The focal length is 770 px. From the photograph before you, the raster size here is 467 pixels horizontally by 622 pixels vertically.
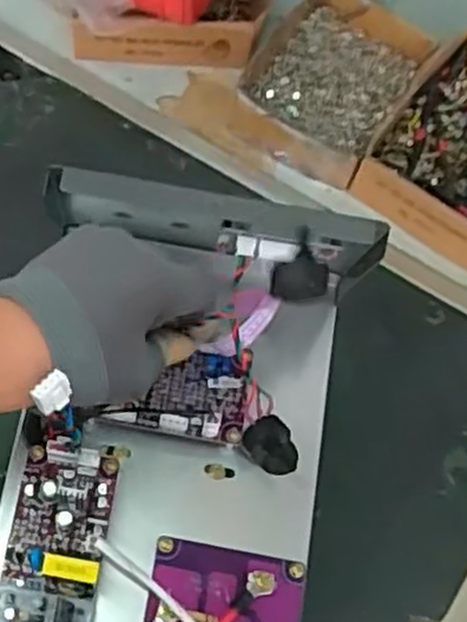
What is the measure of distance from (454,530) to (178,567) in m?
0.320

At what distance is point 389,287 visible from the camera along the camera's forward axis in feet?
2.438

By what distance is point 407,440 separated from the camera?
2.242ft

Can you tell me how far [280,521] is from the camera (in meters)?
0.441

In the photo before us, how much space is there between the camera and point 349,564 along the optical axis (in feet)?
2.088

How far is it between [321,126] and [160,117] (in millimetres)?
156

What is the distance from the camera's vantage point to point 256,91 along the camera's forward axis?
2.600 ft

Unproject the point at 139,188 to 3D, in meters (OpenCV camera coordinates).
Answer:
(-0.050, -0.061, 0.405)

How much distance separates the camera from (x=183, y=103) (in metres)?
0.825

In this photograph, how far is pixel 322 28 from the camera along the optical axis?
0.865 metres

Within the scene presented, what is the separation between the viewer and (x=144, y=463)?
0.448 m

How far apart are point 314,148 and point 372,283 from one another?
0.459 feet

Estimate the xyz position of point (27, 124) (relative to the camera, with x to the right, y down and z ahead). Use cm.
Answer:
(-20.4, -17.9, 76.9)

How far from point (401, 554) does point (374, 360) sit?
0.172 m

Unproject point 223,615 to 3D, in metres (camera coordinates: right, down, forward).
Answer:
(-0.005, 0.161, 0.390)

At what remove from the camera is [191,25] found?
2.599ft
